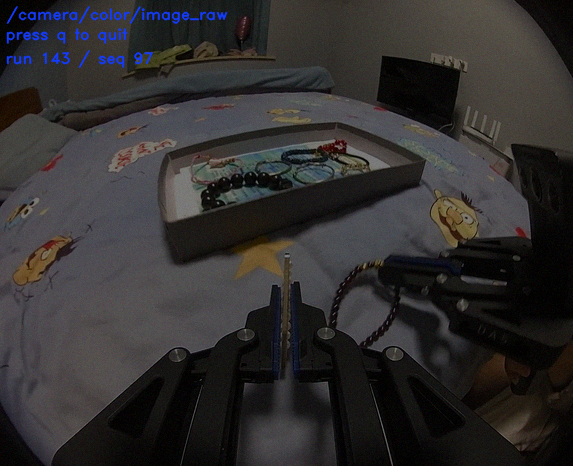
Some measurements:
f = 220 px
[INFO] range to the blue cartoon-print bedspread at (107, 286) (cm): 12.1
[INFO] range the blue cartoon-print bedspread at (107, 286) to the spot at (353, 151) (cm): 36.0
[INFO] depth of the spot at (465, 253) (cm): 12.2
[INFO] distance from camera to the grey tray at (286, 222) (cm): 17.6
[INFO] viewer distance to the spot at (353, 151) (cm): 32.4
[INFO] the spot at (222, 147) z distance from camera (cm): 29.0
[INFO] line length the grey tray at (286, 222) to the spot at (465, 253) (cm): 14.3
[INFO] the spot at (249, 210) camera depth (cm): 15.2
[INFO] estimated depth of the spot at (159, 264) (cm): 14.6
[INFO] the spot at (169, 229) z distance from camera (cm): 13.1
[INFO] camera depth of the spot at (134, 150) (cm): 36.1
